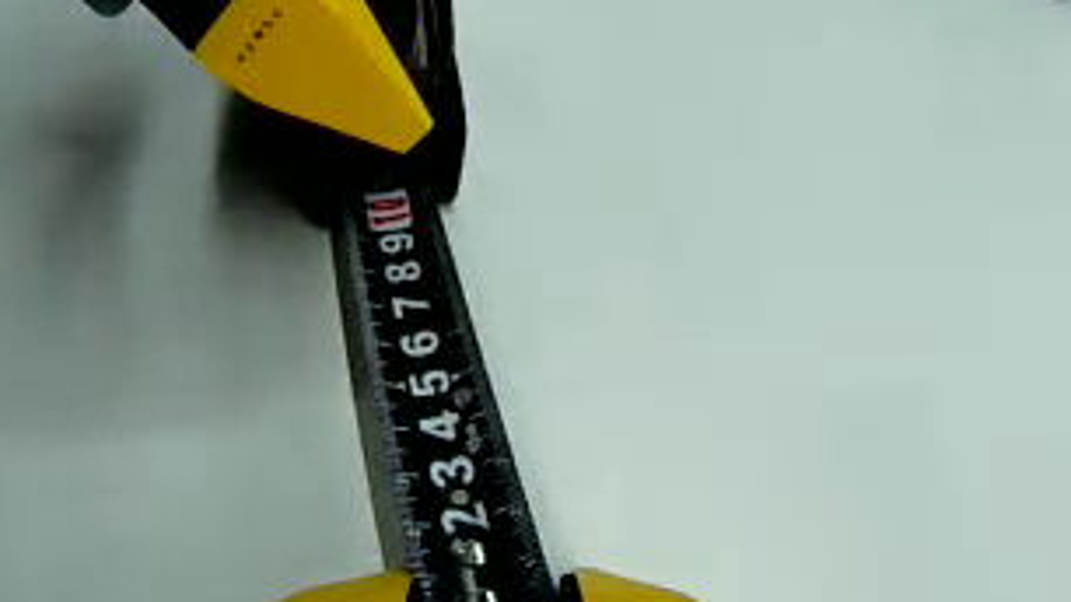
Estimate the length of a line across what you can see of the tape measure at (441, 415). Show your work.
True size ≈ 2.5 cm
Endpoints: (366, 440), (493, 399)
Size in the image = √((493 - 366)² + (440 - 399)²) = 133 px
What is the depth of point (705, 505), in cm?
14.0
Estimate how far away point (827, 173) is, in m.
0.208
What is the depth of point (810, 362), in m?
0.164
